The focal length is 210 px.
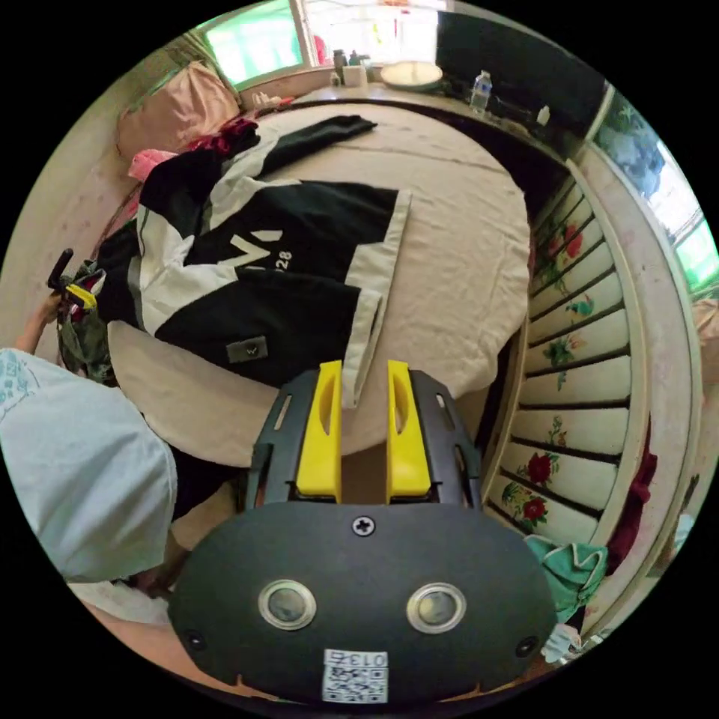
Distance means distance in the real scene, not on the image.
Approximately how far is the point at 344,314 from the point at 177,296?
27.5cm

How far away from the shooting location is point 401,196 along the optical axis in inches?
10.68

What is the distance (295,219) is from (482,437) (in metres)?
0.96

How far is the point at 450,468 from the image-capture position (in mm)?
63

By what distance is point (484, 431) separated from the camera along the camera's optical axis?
78.6 cm

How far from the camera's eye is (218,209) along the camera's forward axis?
0.29 metres

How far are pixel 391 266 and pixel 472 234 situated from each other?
0.17m

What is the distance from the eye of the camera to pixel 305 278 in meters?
0.24

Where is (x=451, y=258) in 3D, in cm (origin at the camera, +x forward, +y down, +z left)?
(26.6, -15.5, -13.0)

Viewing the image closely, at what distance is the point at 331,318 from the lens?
9.17 inches

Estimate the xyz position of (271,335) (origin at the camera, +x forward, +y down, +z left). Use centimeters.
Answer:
(23.2, -3.5, 10.6)

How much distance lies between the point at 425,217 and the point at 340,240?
0.492 ft

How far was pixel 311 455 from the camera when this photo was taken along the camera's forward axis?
69 millimetres

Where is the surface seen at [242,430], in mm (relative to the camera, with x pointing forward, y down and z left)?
(240, 85, 155)

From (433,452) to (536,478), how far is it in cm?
60.2

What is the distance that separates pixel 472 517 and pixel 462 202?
1.442 feet

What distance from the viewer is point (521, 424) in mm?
537

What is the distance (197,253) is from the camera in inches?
10.92
